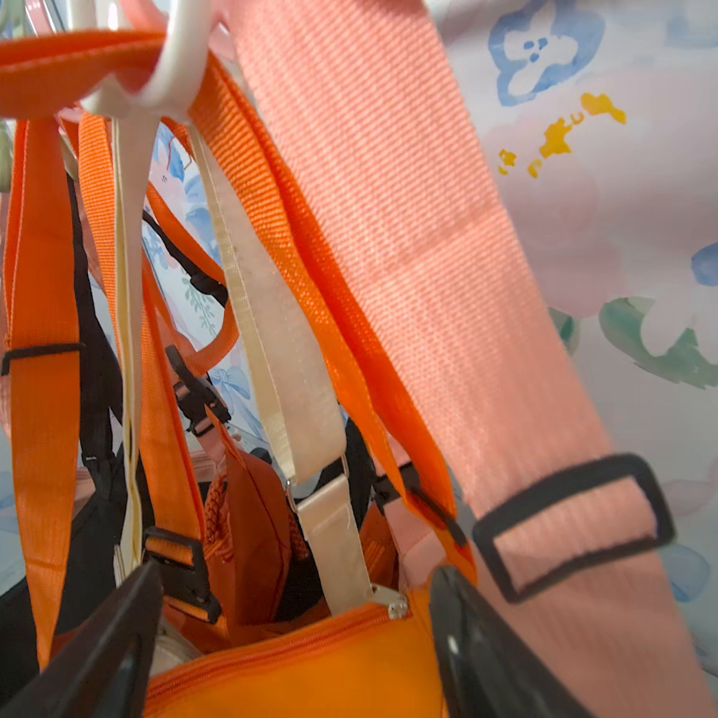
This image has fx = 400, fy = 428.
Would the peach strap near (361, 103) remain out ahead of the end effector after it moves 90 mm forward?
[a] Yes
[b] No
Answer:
b
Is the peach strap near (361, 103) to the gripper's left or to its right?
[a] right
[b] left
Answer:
a
